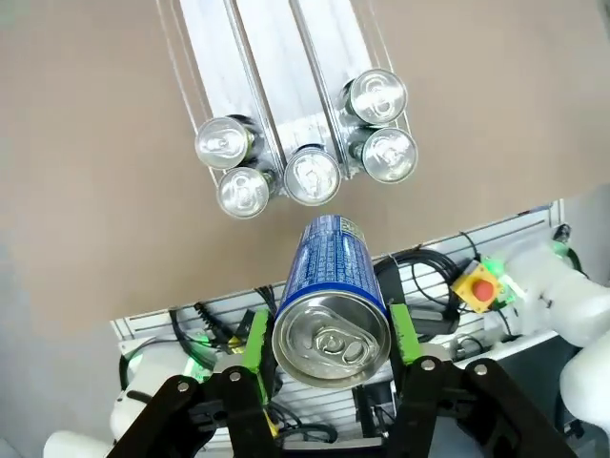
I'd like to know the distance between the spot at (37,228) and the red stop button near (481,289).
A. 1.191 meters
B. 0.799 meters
B
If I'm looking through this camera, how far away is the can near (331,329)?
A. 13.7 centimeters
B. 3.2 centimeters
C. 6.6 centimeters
A
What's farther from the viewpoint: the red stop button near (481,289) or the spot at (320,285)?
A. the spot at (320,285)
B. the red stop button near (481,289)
B
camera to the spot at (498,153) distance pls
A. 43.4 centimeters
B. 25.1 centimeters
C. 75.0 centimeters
A
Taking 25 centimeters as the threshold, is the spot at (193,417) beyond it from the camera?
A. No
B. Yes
A
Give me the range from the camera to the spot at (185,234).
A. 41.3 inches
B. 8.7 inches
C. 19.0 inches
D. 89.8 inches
C
